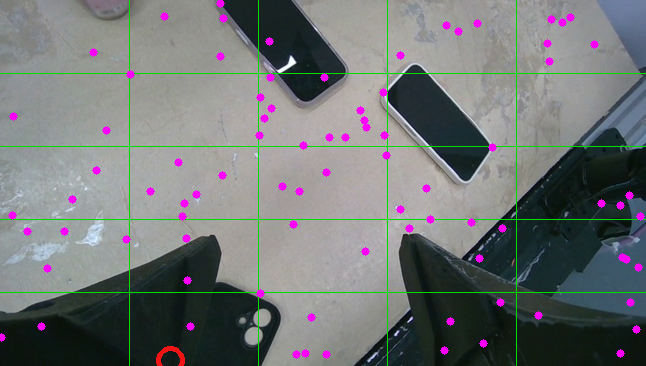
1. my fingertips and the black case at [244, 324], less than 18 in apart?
Yes
